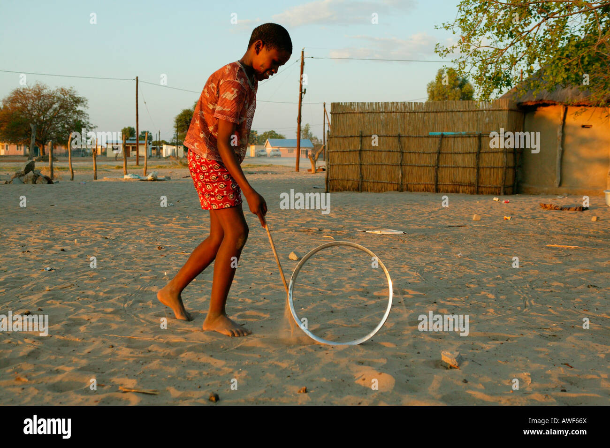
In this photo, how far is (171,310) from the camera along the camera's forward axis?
3.67 meters

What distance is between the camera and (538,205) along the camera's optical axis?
11.8 metres

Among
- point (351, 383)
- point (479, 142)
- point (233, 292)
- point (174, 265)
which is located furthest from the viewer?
point (479, 142)

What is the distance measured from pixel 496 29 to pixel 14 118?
46.7 m

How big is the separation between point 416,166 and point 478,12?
6739 millimetres

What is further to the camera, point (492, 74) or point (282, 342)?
point (492, 74)

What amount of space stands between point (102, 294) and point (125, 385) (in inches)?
68.4

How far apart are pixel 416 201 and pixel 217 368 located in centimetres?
1065

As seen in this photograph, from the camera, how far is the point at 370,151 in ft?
49.2

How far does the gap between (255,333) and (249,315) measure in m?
0.41

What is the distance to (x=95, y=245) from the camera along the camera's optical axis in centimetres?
615

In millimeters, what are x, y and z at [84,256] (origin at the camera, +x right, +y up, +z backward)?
(-2460, -366, -5445)

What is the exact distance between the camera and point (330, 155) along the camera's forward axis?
604 inches

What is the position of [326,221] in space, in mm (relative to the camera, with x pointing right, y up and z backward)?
(388, 51, -8891)

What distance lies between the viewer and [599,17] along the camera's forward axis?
24.7 ft

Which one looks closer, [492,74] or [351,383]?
[351,383]

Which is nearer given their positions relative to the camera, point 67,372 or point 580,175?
point 67,372

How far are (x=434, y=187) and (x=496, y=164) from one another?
6.11 ft

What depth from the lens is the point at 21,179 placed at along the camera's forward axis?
16750mm

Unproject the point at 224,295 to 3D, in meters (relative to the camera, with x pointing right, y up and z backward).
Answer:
(-0.52, -0.46, -3.13)

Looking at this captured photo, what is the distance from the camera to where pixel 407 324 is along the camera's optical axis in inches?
135

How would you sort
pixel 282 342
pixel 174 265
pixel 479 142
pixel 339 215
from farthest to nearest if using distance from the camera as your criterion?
pixel 479 142 → pixel 339 215 → pixel 174 265 → pixel 282 342

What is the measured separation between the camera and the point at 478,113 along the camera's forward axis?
564 inches
